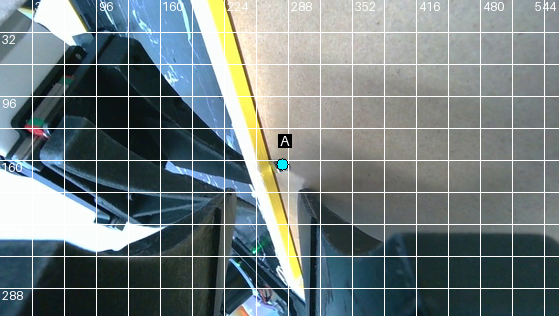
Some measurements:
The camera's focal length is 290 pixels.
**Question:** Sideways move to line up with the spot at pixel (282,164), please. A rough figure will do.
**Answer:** Right 1 cm

